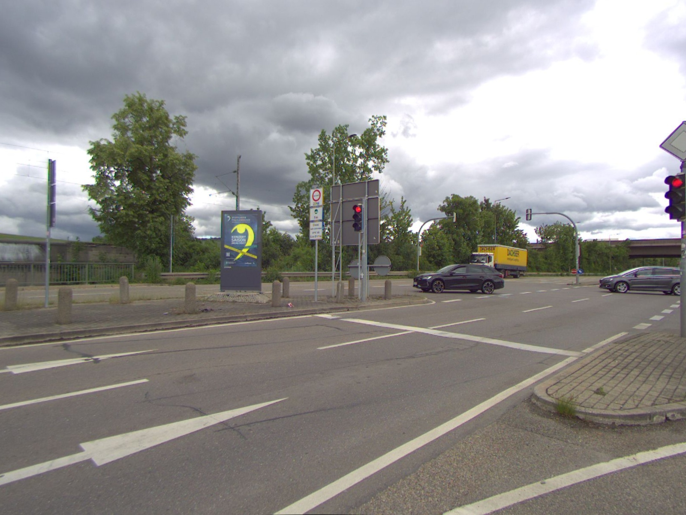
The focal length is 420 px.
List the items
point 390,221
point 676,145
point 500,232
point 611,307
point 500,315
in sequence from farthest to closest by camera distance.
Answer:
point 500,232 → point 390,221 → point 611,307 → point 500,315 → point 676,145

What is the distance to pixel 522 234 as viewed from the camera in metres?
73.8

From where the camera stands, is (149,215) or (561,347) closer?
(561,347)

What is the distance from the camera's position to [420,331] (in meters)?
8.80

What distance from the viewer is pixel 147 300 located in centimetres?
1219

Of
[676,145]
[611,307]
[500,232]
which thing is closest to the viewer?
[676,145]

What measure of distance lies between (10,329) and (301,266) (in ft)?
84.1

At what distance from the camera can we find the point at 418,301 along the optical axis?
1559cm

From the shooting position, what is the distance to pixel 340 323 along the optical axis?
9.63 meters

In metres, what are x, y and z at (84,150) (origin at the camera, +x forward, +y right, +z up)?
(21.69, -13.72, 5.46)

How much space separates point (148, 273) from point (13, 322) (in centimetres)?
1402

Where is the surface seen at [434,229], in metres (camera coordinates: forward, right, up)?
(51.98, 11.12, 3.24)

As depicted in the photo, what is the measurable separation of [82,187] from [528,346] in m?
23.2

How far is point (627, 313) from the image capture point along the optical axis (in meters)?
14.0

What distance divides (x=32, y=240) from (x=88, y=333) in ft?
70.6

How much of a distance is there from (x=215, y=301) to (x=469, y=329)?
7188 mm

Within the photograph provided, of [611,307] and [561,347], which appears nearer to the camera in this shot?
[561,347]

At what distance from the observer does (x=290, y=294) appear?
1548 cm

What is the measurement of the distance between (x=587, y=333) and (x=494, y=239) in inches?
2339

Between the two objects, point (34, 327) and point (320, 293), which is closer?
point (34, 327)

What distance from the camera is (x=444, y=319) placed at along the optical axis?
35.2 ft

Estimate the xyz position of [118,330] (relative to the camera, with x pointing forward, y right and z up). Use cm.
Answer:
(806, -442, -138)

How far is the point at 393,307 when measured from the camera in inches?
518
